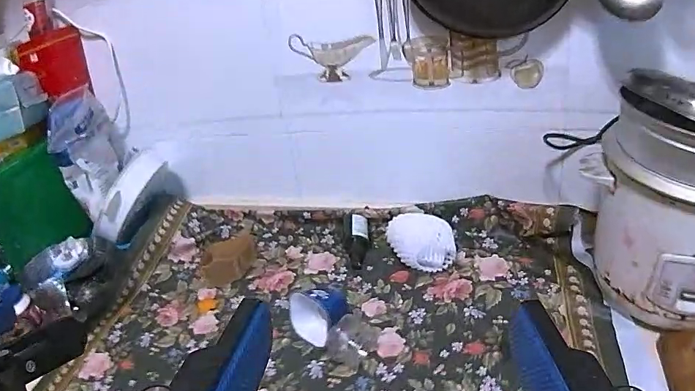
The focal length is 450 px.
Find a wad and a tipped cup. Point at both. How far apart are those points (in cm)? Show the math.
Wad: pixel (421, 241), depth ≈ 61.6 cm
Tipped cup: pixel (317, 313), depth ≈ 52.1 cm
Offset in the image plane ≈ 15.2 cm
Depth offset = 61.6 - 52.1 = 9.5 cm
Distance = √(offset in the image plane² + depth offset²) = √(15.2² + 9.5²) = 17.9 cm
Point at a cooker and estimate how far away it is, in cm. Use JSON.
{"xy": [686, 225], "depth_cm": 38.3}
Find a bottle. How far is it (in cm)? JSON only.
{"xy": [357, 234], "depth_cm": 66.4}
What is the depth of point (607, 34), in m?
0.530
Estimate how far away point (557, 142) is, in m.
0.619
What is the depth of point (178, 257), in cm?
69.9
